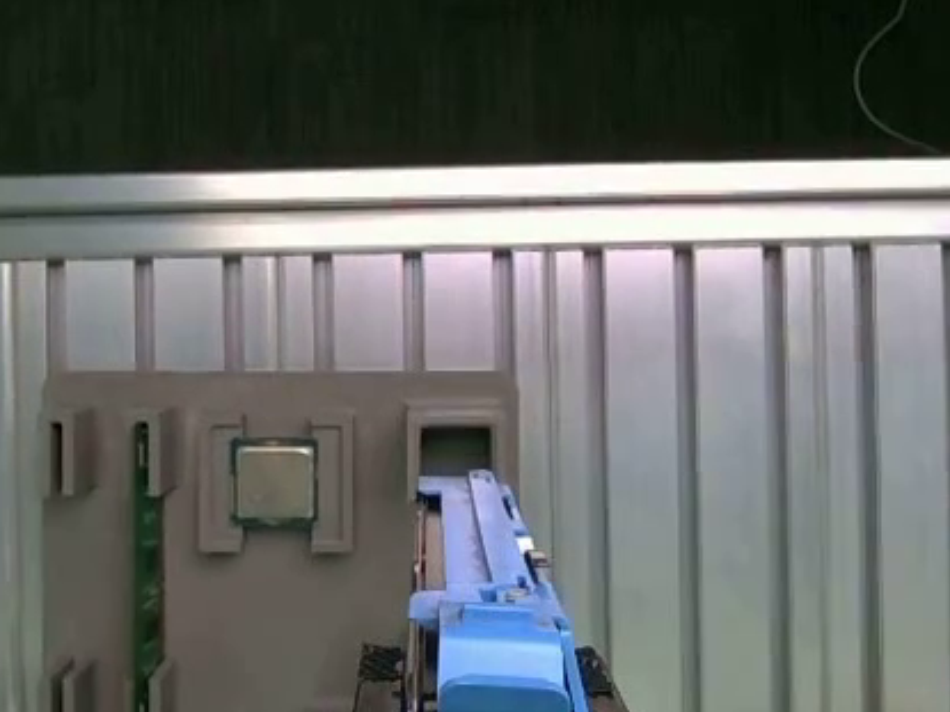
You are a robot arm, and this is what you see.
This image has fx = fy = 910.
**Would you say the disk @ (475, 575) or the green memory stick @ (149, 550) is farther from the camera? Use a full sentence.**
Between the green memory stick @ (149, 550) and the disk @ (475, 575), the one that lies farther from the camera is the green memory stick.

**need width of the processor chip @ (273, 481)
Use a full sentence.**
A grasp on the processor chip @ (273, 481) requires a jaw opening of about 3.6 centimeters.

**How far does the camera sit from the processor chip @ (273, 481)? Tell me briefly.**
The processor chip @ (273, 481) sits 37.8 centimeters from the camera.

